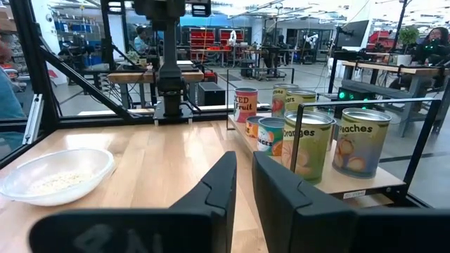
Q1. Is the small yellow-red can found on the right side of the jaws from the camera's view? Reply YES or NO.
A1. YES.

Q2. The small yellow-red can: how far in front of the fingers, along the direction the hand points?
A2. About 385mm.

